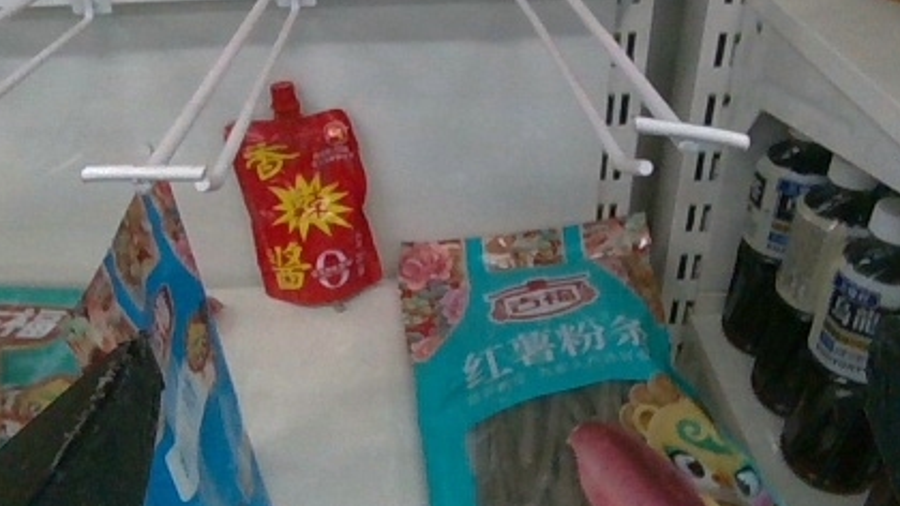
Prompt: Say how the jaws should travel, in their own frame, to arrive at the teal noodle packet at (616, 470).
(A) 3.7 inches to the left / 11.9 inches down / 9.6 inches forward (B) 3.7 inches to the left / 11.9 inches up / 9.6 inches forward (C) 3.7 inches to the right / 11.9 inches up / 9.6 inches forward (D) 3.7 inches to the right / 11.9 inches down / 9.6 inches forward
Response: D

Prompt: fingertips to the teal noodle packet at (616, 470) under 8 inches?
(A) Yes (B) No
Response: B

